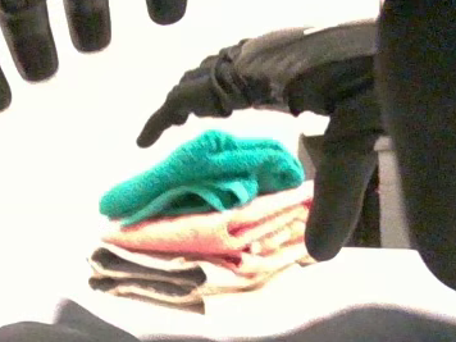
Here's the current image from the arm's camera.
Let's figure out how wide the towel seen at [215, 172] is. (Unit: cm) Reply in plain English. About 7.0cm, judging by the image.
The towel seen at [215, 172]: how long? (Unit: cm) Reply in plain English. I'd guess 22.0cm.
What's the distance to the cloth seen at [255, 227] from the camera position? (Unit: cm) Reply in plain English. Estimated at 50.5cm.
